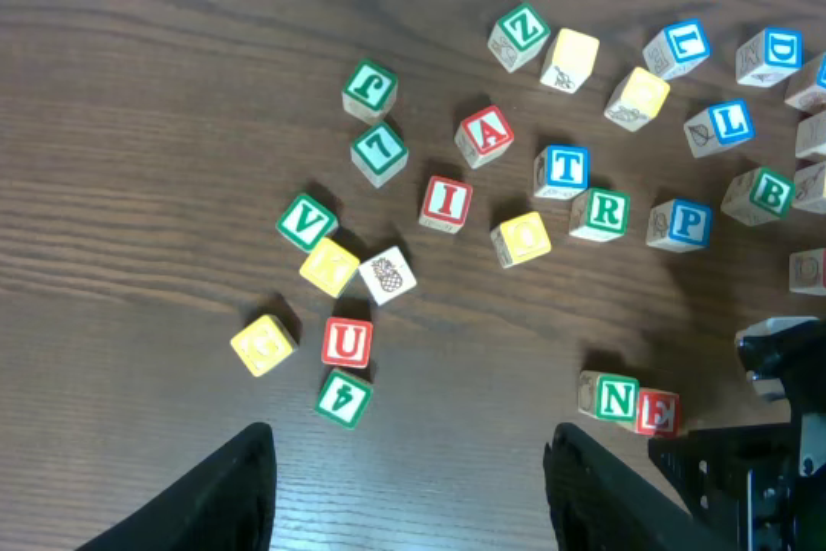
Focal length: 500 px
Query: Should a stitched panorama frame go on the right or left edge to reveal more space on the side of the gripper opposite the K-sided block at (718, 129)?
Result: left
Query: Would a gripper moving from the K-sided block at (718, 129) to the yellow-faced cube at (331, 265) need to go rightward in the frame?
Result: no
